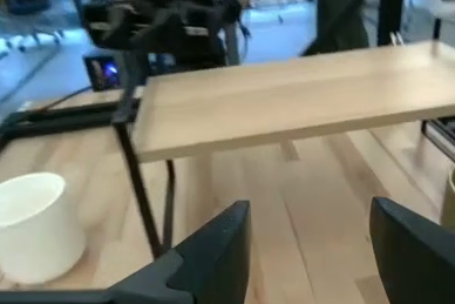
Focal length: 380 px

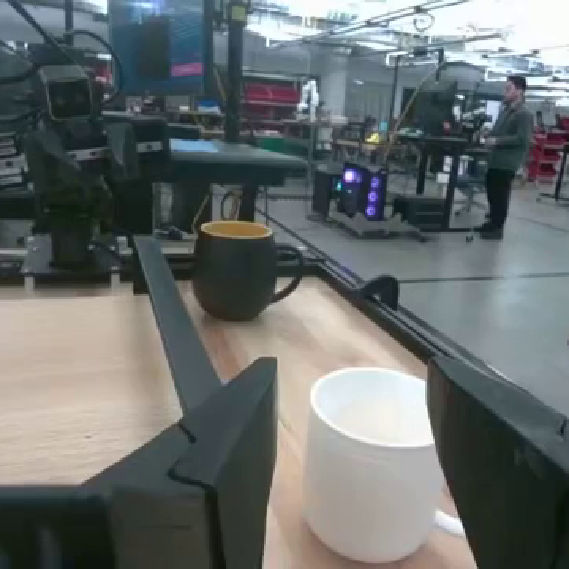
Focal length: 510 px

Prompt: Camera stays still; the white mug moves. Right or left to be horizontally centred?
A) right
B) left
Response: B

